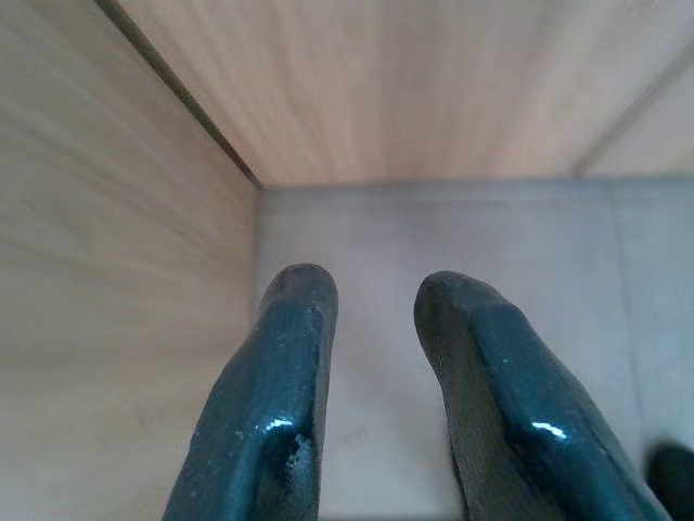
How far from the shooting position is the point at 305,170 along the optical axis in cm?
63.0

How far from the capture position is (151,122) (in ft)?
1.36

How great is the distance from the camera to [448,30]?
33.9 cm

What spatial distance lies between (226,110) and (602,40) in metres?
0.35

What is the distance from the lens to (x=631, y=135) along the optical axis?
51.0 cm

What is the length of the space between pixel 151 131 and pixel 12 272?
201 millimetres

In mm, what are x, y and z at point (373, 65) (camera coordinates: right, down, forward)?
(21, -168, 380)

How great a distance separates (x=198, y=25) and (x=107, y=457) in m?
0.34

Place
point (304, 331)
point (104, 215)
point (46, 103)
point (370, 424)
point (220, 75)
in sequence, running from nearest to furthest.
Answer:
point (304, 331) < point (46, 103) < point (104, 215) < point (220, 75) < point (370, 424)

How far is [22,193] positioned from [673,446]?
0.76 metres

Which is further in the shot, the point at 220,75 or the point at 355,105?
the point at 355,105

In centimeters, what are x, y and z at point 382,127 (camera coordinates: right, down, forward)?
(3.7, -14.8, 49.5)

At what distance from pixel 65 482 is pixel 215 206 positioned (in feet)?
1.15

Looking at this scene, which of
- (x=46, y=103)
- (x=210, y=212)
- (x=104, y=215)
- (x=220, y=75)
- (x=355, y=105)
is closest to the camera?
(x=46, y=103)

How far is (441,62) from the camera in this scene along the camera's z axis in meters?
0.38

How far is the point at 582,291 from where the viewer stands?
62.9 cm

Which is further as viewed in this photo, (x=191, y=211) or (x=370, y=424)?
(x=370, y=424)

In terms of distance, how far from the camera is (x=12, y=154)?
265 millimetres

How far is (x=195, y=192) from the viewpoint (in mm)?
506

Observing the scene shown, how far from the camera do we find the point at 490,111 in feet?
1.51

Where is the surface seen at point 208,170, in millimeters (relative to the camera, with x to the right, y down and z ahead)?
(-173, -108, 537)

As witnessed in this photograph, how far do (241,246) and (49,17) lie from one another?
394mm

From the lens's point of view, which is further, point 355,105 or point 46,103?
point 355,105
